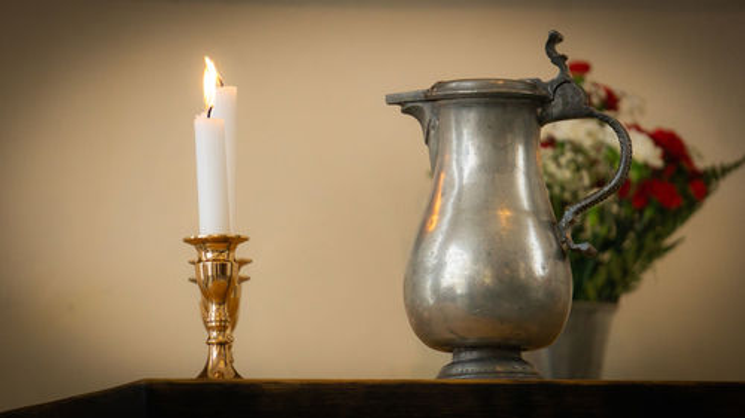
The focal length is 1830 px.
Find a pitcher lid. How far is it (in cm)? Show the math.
Pixel: (474, 89)
Endpoints: (386, 95), (544, 88)
Size in pixels = sqrt((544 - 386)^2 + (95 - 88)^2) = 158 px
True size ≈ 11.8 cm
Depth = focal length * true size / size in pixels = 1830 * 11.8 / 158 = 136.7 cm
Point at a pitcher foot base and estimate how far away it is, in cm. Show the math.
Pixel: (487, 365)
Endpoints: (446, 365), (534, 368)
Size in pixels = sqrt((534 - 446)^2 + (368 - 365)^2) = 88 px
True size ≈ 6.4 cm
Depth = focal length * true size / size in pixels = 1830 * 6.4 / 88 = 133.1 cm
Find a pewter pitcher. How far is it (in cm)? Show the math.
Pixel: (493, 222)
Endpoints: (482, 377), (553, 31)
Size in pixels = sqrt((553 - 482)^2 + (377 - 31)^2) = 353 px
True size ≈ 25.8 cm
Depth = focal length * true size / size in pixels = 1830 * 25.8 / 353 = 133.8 cm
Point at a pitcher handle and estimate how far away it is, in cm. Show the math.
Pixel: (580, 109)
Endpoints: (556, 31), (595, 252)
Size in pixels = sqrt((595 - 556)^2 + (252 - 31)^2) = 224 px
True size ≈ 17.0 cm
Depth = focal length * true size / size in pixels = 1830 * 17.0 / 224 = 138.9 cm
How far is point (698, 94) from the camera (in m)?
1.82
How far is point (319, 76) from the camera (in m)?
1.76
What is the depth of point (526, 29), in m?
1.80
